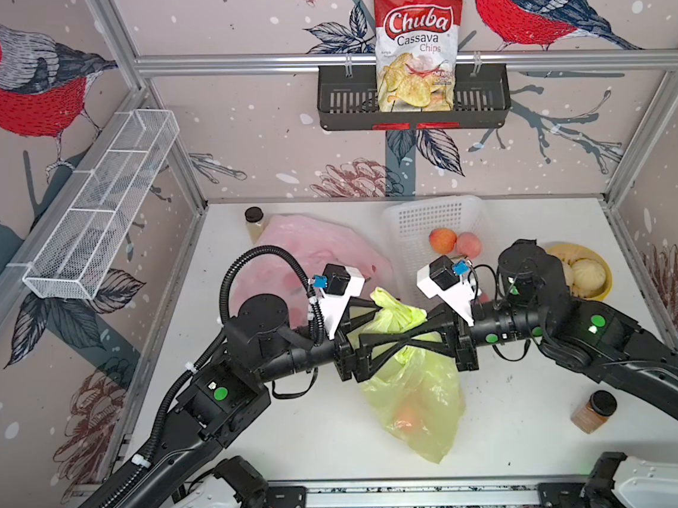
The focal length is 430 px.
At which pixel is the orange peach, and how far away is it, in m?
(442, 241), 1.064 m
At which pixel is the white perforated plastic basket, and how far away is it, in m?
(409, 222), 1.104 m
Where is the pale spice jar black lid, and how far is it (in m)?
(254, 214), 1.068 m
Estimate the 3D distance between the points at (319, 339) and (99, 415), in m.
0.612
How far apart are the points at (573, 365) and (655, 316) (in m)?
0.673
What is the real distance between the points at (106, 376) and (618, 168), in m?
1.339
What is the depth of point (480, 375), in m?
0.908
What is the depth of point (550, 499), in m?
0.749
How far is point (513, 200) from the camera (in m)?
1.225
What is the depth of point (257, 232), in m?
1.075
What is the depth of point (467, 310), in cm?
54.6
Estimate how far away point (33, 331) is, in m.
0.700
